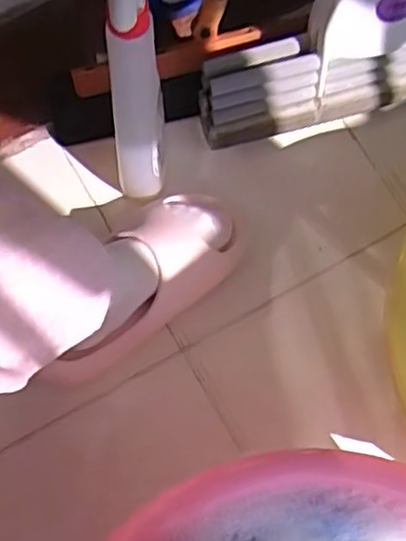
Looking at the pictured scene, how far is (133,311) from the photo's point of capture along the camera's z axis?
648 millimetres

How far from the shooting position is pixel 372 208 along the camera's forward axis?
2.466 feet

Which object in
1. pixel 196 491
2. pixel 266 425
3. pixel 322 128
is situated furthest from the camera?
pixel 322 128

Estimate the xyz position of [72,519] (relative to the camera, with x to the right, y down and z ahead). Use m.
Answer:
(-0.138, 0.262, 0.652)

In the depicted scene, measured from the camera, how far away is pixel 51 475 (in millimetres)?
663

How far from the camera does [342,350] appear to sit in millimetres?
713

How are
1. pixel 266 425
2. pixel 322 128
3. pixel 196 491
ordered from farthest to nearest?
pixel 322 128
pixel 266 425
pixel 196 491

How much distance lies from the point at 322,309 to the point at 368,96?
0.238m

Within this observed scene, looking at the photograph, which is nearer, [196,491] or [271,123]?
[196,491]

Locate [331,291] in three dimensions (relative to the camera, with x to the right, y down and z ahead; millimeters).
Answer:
(142, 25, 726)

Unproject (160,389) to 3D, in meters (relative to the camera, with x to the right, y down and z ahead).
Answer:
(-0.046, 0.130, 0.694)

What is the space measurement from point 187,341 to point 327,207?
0.221m

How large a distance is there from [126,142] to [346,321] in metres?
0.302

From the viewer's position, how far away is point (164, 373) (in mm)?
695

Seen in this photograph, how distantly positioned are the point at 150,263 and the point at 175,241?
41mm

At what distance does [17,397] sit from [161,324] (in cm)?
16.9

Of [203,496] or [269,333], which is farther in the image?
[269,333]

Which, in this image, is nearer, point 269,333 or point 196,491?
point 196,491

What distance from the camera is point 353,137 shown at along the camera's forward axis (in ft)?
2.578

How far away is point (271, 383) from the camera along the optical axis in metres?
0.706

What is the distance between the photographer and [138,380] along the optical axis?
691mm

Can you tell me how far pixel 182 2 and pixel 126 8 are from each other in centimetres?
31.4

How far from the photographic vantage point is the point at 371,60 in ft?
2.376
